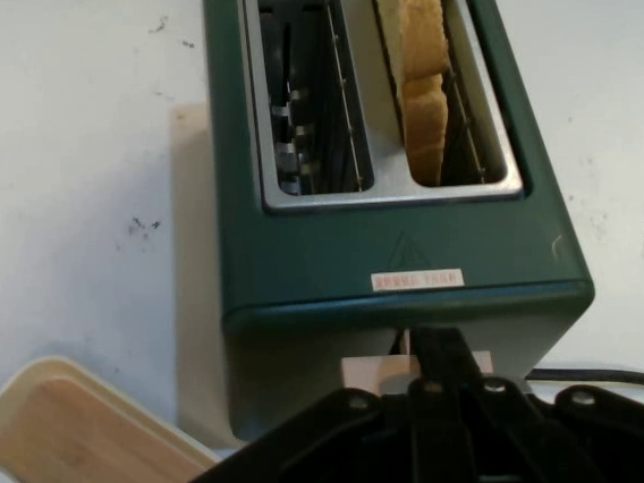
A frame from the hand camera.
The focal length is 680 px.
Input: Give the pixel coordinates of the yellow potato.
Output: I can't find the yellow potato in this picture.
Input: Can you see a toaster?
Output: yep
